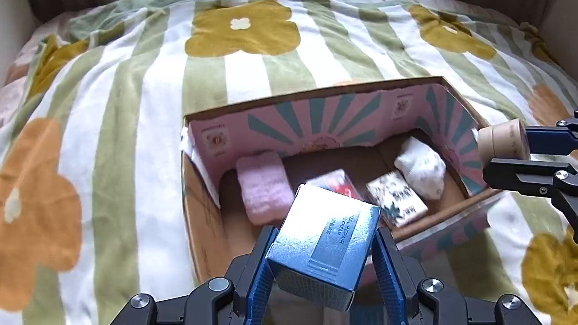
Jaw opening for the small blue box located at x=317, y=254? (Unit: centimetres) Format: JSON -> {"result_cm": 4}
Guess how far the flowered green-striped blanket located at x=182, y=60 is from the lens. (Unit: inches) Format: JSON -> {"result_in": 17}
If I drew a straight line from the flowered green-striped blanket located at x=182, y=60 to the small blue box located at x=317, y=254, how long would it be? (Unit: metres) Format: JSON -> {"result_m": 0.49}
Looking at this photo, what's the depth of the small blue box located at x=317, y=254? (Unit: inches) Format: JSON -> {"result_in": 4}
